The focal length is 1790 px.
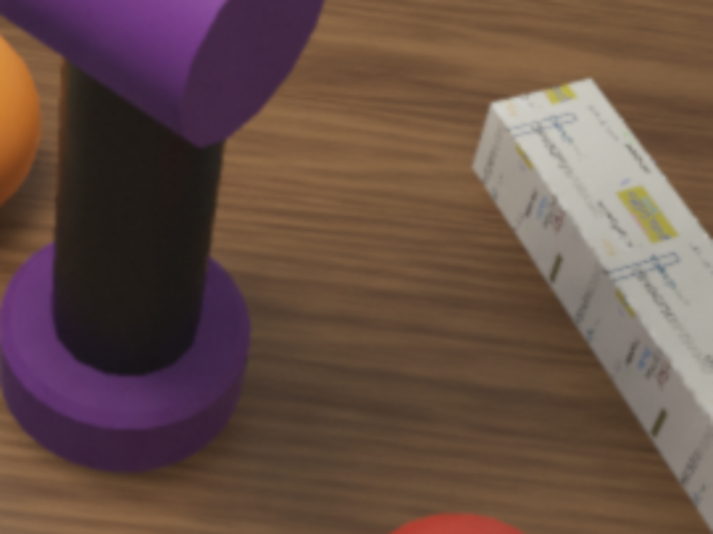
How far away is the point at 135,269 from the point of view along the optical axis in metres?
0.569

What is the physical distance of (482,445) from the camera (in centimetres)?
66.2

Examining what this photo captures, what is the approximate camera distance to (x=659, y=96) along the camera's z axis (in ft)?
2.600

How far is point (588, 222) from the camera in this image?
0.685 meters

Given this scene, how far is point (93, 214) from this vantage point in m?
0.553
